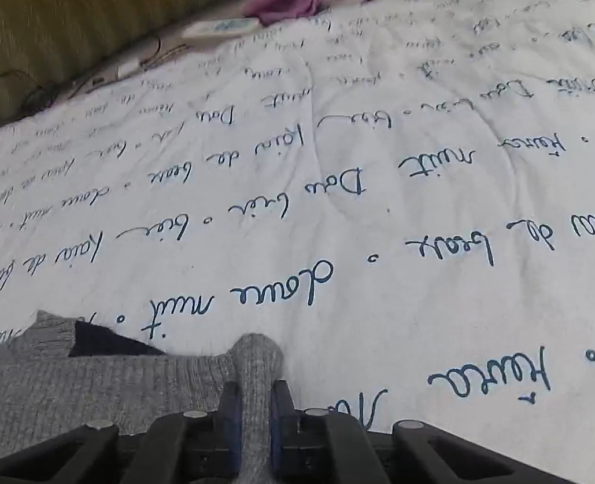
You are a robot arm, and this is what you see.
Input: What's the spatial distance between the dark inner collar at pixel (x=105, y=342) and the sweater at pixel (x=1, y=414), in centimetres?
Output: around 5.9 cm
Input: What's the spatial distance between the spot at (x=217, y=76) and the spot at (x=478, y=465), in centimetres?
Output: around 42.6 cm
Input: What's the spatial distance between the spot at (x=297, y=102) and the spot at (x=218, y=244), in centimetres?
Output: around 15.4 cm
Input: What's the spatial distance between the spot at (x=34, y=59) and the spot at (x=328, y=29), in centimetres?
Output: around 78.1 cm
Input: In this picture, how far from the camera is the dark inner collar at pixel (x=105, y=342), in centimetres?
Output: around 17.8 cm
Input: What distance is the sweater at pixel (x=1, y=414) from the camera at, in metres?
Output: around 0.139 m
